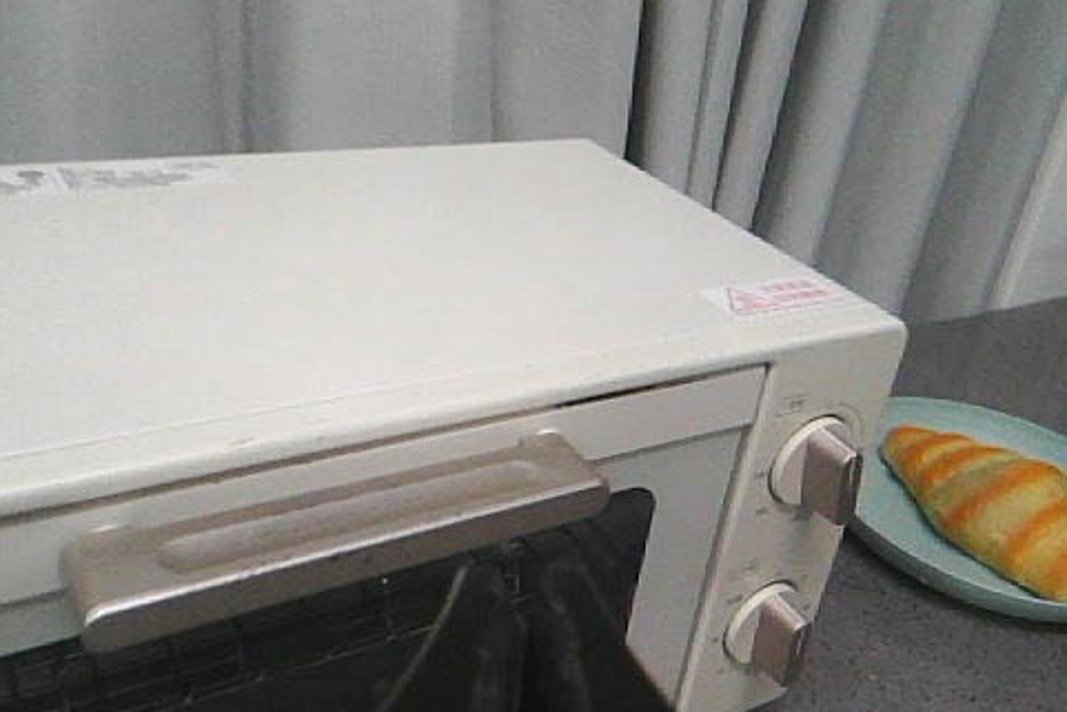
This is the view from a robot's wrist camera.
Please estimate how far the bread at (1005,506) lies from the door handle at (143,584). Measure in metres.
approximately 0.483 meters
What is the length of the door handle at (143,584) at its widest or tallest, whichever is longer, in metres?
approximately 0.128 meters
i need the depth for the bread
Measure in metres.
approximately 0.580 meters
